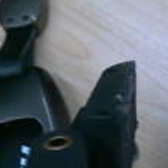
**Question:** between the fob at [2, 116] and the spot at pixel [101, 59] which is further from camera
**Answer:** The more distant is the spot at pixel [101, 59].

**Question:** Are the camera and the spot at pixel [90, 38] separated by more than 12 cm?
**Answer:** yes

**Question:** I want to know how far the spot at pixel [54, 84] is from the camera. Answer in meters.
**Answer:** Its depth is about 0.128 m.

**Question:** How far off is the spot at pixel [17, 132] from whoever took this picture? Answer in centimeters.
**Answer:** The spot at pixel [17, 132] sits about 12.0 cm away.

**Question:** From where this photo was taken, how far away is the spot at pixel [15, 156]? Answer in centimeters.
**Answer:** I'd estimate 11.9 cm.

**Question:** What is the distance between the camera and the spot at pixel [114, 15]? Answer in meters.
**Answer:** Roughly 0.152 m from the viewpoint.

